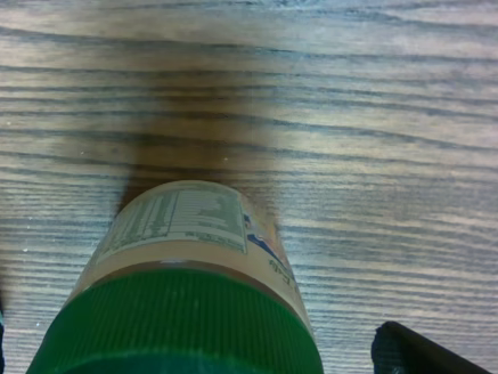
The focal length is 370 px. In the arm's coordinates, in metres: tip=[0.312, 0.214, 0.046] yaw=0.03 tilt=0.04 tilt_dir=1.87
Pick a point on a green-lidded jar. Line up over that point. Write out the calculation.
Green-lidded jar: at (179, 334)
Going straight down, the gripper lands at: (199, 242)
Offset right in the image ≈ -0.002 m
Offset up in the image ≈ 0.025 m, ignoring height (the point only appears below the landing spot because of the viewpoint)
Image right, in the arm's axes = (cos(yaw), sin(yaw)) = (cos(0.03), sin(0.03)) = (1.000, 0.030)
Image up, in the arm's axes = (-sin(yaw), cos(yaw)) = (-0.030, 1.000)
Move = offset right × image right + offset up × image up = -0.002 × (1.000, 0.030) + 0.025 × (-0.030, 1.000) = (-0.003, 0.025) m
Goal = tip + move = (0.312, 0.214) + (-0.003, 0.025) = (0.309, 0.239) m
Distance to move = √((-0.003)² + 0.025²) = 0.025 m
Lined up already (within 0.02 m)? 0.025 ≥ 0.02, so no
